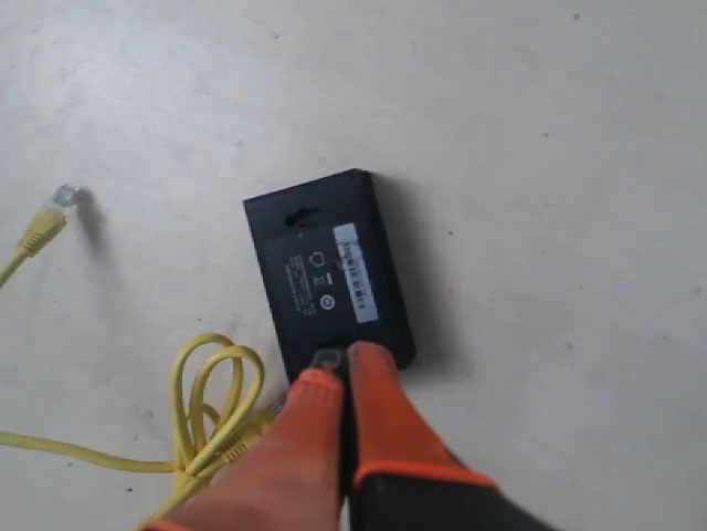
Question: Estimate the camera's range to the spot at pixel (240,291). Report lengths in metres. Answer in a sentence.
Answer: The estimated depth of the spot at pixel (240,291) from the camera is 0.259 m.

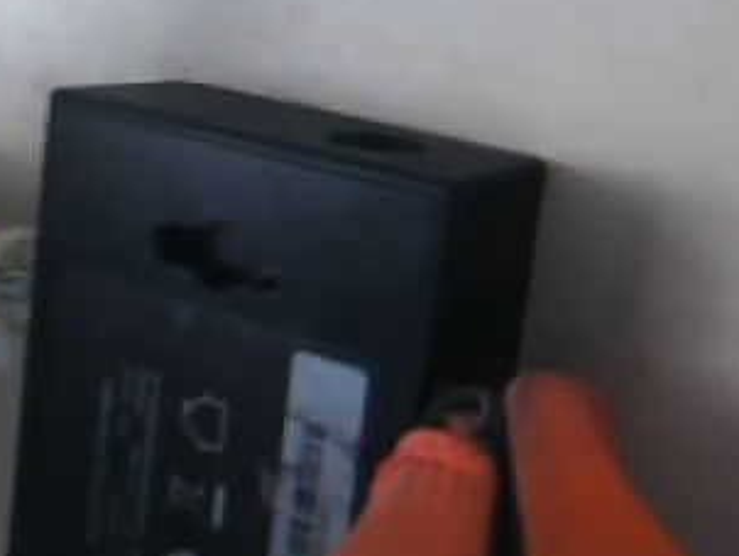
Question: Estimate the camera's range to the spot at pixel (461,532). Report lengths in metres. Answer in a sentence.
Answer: The estimated depth of the spot at pixel (461,532) from the camera is 0.089 m.

